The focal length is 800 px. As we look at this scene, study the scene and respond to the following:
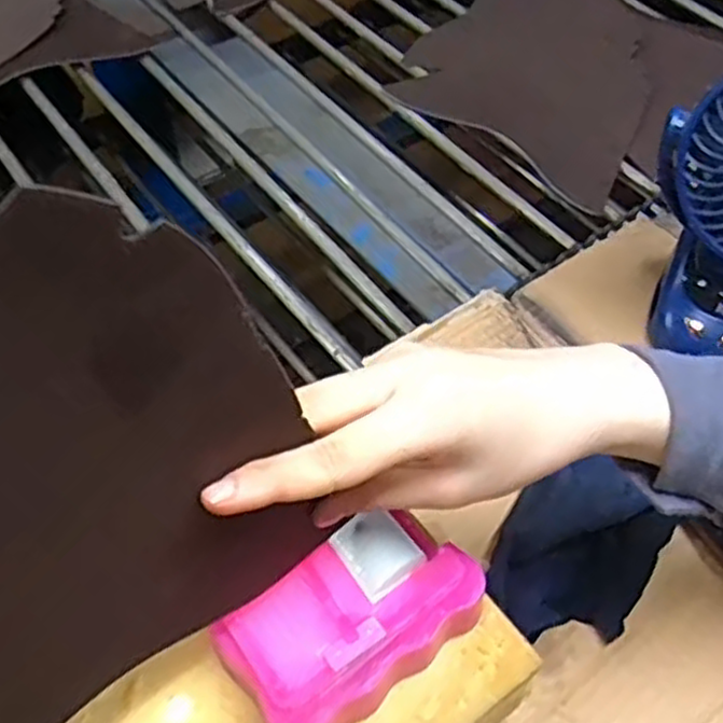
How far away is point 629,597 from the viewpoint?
18.35 inches

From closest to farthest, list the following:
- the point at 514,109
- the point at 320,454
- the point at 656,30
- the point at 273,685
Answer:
the point at 320,454
the point at 273,685
the point at 514,109
the point at 656,30

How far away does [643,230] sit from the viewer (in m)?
0.647

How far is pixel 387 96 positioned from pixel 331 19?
15.4 cm

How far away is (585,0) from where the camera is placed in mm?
856

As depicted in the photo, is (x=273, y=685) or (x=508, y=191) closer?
(x=273, y=685)

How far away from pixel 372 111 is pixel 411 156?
7.5 cm

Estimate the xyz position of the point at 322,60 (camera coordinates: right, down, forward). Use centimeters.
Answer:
(-4.1, -32.2, 83.8)

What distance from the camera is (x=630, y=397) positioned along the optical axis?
1.036ft

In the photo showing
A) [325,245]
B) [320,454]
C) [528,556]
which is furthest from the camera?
[325,245]

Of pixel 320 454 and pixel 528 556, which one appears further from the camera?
pixel 528 556

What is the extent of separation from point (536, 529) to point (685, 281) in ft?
0.682

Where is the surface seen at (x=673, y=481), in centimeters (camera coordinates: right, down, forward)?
(13.3, 5.0, 33.8)

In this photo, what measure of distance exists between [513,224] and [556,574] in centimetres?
34.6

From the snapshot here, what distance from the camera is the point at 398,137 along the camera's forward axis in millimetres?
764

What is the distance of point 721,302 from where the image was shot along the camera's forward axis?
1.751 ft

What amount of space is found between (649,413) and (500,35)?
62.7 centimetres

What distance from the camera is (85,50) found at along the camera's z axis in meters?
0.845

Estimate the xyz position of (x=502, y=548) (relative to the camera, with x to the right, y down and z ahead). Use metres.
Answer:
(0.084, 0.110, 0.478)

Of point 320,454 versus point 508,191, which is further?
point 508,191

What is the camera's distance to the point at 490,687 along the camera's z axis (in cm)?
36.6

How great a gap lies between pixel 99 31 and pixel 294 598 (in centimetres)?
72.4

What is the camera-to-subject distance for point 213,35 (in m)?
0.869
